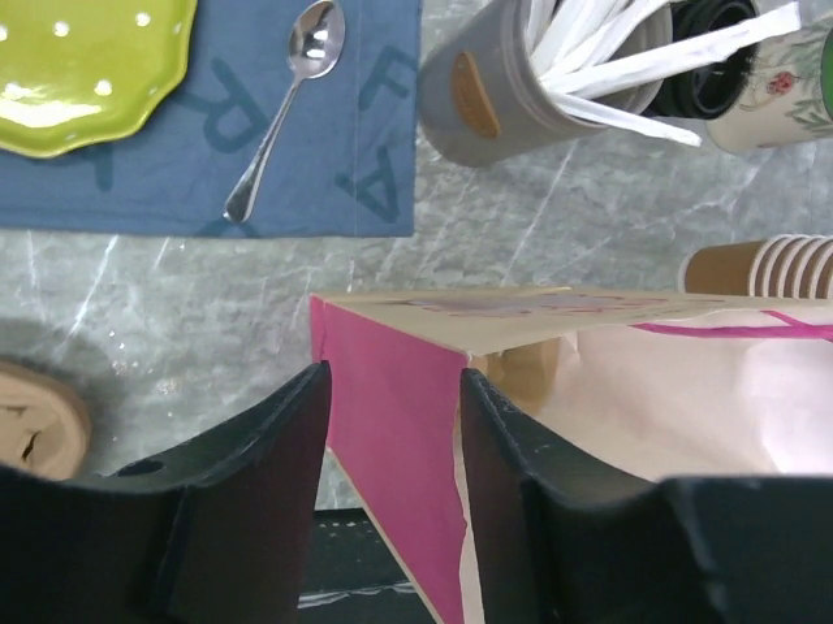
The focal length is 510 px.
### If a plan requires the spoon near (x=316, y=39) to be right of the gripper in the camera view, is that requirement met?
No

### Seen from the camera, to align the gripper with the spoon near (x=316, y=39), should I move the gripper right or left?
Left

